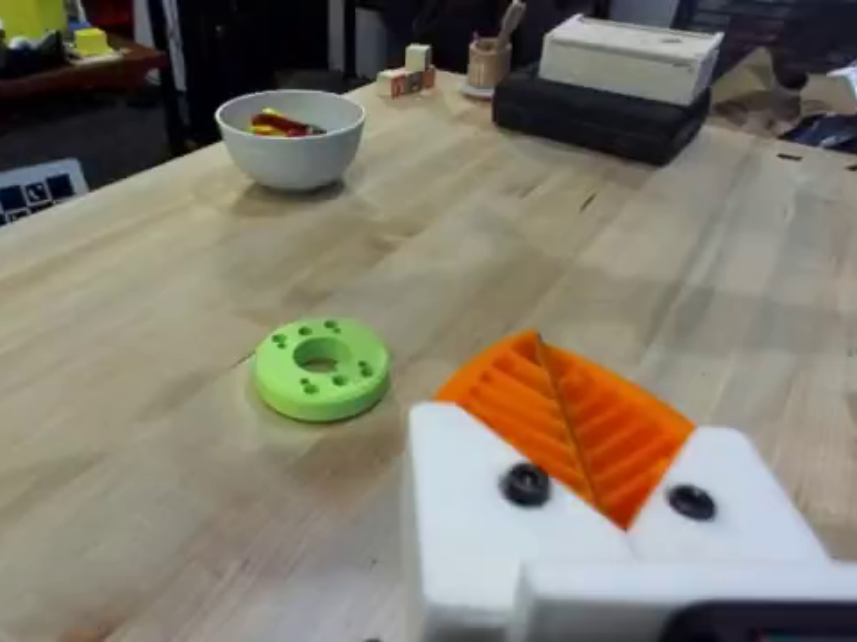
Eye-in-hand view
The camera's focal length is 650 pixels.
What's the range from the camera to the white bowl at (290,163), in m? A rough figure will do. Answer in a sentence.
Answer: From the viewpoint of this photo, the white bowl at (290,163) is 0.62 m away.
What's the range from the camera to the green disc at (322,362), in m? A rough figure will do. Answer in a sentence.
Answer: From the viewpoint of this photo, the green disc at (322,362) is 0.45 m away.
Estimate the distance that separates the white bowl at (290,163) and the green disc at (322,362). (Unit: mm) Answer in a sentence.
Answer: The Euclidean distance from the white bowl at (290,163) to the green disc at (322,362) measures 256 mm.
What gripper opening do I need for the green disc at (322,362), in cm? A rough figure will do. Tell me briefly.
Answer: In reality, the green disc at (322,362) is 9 cm wide.
